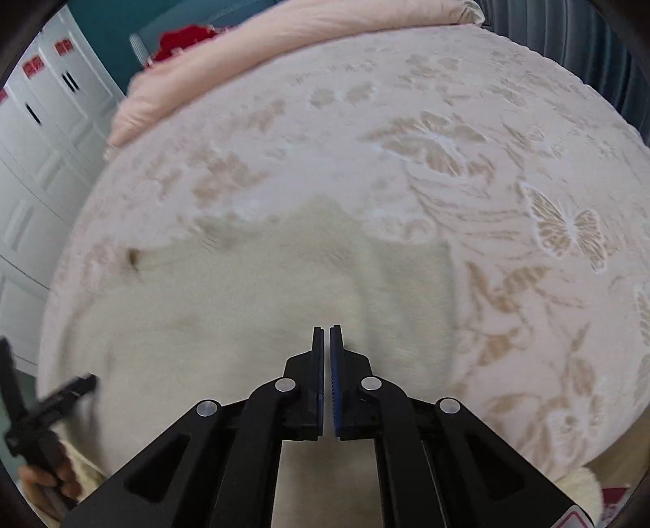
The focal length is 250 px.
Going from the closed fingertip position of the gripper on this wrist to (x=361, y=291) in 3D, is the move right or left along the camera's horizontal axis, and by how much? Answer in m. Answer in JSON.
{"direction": "right", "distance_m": 0.023}

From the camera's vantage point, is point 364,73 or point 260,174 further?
point 364,73

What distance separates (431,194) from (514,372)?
160 mm

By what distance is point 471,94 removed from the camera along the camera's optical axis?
0.907 feet

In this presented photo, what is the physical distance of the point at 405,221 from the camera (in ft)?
0.64

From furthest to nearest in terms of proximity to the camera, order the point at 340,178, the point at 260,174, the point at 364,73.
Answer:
the point at 364,73 → the point at 260,174 → the point at 340,178

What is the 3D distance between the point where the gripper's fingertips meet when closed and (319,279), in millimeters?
61

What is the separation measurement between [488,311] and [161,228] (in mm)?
384

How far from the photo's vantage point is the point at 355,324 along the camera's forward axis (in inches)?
6.20

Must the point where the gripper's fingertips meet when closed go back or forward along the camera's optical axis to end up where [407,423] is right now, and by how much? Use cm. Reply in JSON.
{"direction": "back", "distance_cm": 7.1}

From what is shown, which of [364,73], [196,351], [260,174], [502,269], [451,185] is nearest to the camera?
[502,269]

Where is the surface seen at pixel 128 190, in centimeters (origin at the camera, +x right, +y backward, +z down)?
(-46.2, -42.6, -19.3)

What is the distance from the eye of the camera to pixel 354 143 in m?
0.26

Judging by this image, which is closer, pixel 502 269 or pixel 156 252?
pixel 502 269

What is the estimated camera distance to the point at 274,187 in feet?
0.85

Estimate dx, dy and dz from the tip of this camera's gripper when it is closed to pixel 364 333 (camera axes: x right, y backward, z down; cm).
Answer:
(2.2, -2.5, 0.1)

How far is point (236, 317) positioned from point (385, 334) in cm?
11.0

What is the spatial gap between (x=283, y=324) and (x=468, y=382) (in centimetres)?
12.8

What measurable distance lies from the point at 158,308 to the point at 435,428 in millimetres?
255

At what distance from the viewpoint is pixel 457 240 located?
17.7 centimetres

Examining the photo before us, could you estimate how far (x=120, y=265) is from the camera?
275 millimetres

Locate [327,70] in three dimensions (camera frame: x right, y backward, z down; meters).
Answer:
(0.001, -0.424, -0.451)

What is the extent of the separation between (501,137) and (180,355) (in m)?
0.42

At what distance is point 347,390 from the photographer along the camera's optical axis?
0.261ft

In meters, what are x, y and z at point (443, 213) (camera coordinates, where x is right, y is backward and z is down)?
(0.098, -0.191, -0.051)

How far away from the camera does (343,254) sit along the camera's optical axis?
7.36 inches

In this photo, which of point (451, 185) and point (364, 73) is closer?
point (451, 185)
